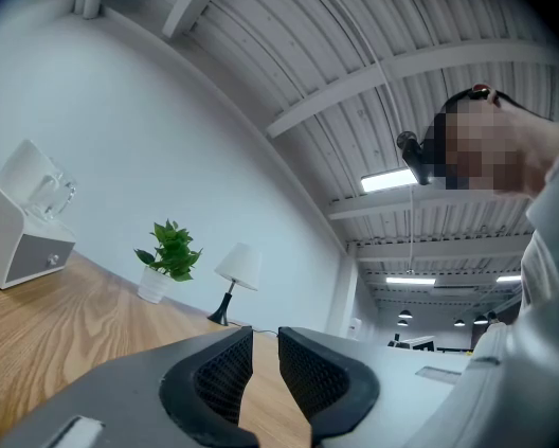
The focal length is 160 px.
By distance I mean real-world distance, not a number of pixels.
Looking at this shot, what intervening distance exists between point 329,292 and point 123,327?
3132mm

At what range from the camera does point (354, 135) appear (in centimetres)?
185.2

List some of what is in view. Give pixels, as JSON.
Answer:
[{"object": "cups", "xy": [42, 187]}]

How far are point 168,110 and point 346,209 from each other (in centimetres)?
270.0

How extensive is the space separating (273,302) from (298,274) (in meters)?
0.55

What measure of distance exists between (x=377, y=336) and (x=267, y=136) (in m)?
5.08

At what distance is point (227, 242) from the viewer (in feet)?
4.65

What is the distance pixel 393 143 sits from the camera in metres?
1.74

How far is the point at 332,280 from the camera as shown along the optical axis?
2.92 metres

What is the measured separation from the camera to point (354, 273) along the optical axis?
306.2 centimetres

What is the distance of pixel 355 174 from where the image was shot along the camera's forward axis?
230.9 cm

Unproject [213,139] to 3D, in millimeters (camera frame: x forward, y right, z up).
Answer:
(1403, -620, 839)

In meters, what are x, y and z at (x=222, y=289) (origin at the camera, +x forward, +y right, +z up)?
(1.319, -0.511, -0.596)

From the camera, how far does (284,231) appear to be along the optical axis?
2011 millimetres

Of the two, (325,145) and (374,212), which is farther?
(374,212)

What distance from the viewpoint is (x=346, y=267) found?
3.12m

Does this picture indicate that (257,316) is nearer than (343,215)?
Yes

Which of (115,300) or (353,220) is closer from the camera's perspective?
(115,300)
